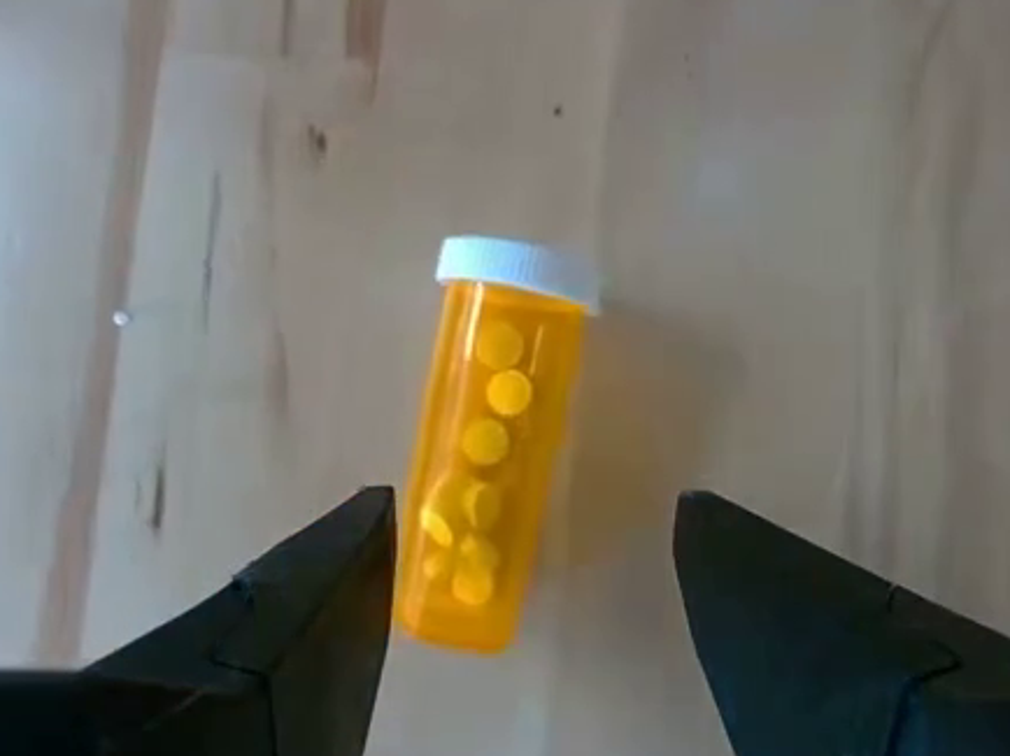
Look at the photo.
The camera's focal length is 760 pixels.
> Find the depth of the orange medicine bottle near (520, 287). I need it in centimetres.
about 11.6 cm
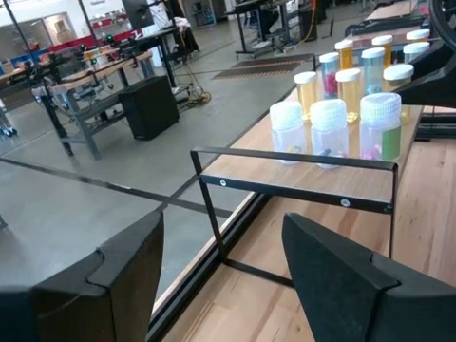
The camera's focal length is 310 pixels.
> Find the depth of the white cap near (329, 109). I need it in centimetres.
about 28.2 cm
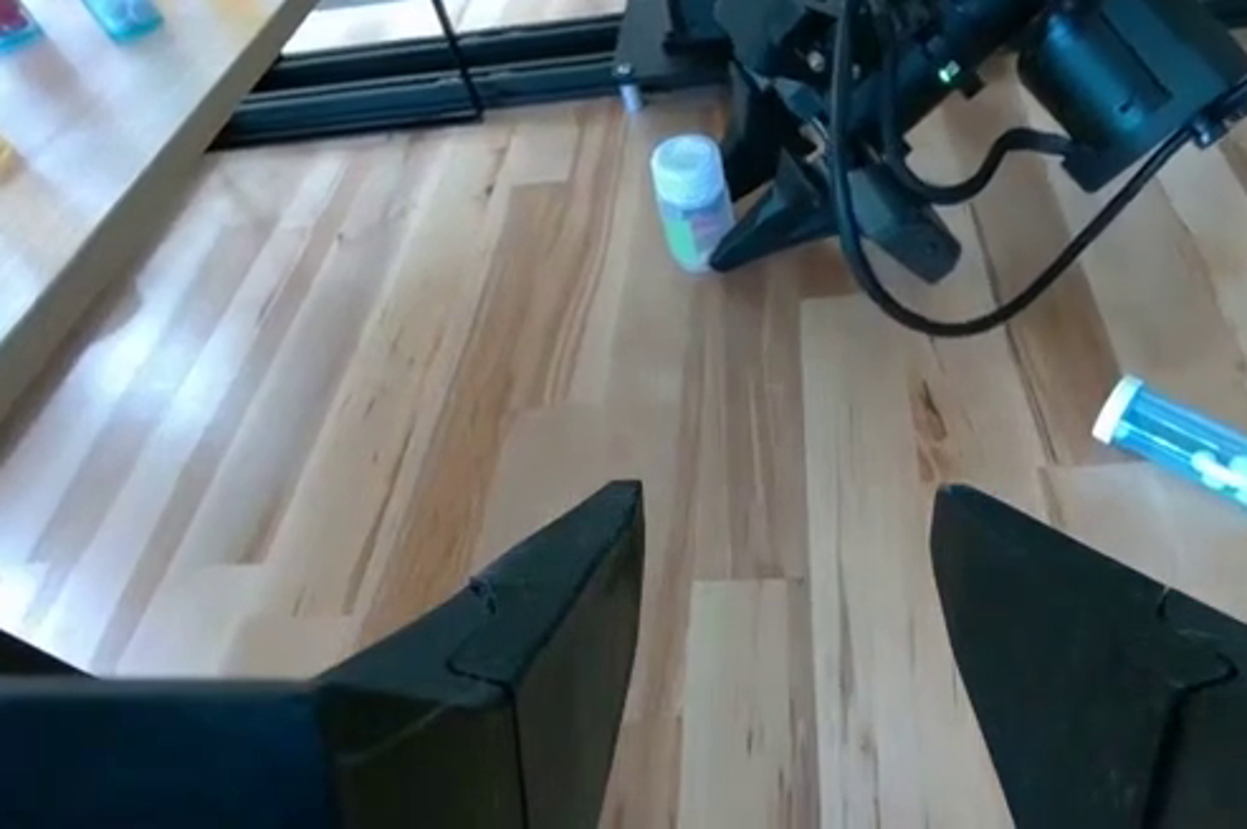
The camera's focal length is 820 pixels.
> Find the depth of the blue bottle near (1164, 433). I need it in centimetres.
about 29.4 cm
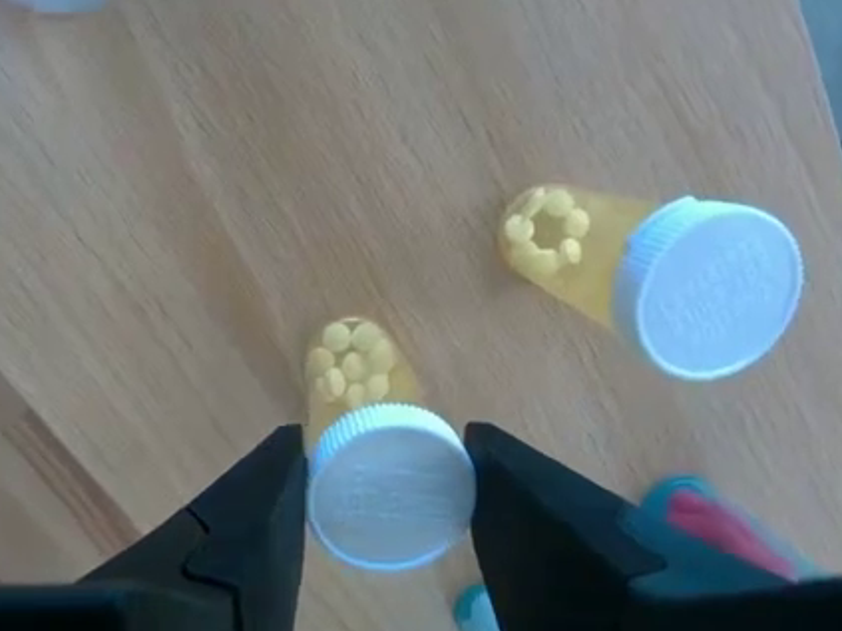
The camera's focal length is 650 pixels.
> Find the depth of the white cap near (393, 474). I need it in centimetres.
about 9.5 cm
